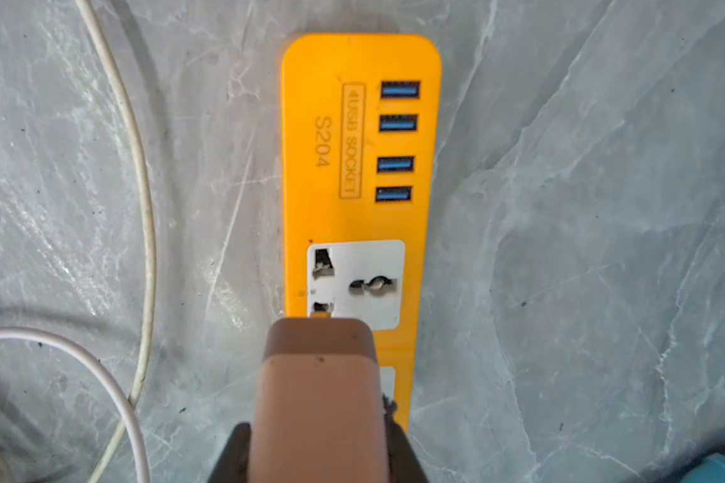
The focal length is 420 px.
The gripper's remaining advance to be level with the orange power strip at <335, 129> is 6.3cm.
With respect to the gripper tips, the lateral displacement of the pinkish-brown adapter at <316, 411> is 0.1cm to the left.
The end effector points straight at the orange power strip at <335, 129> after shifting 0.4cm to the right and 4.9cm up.
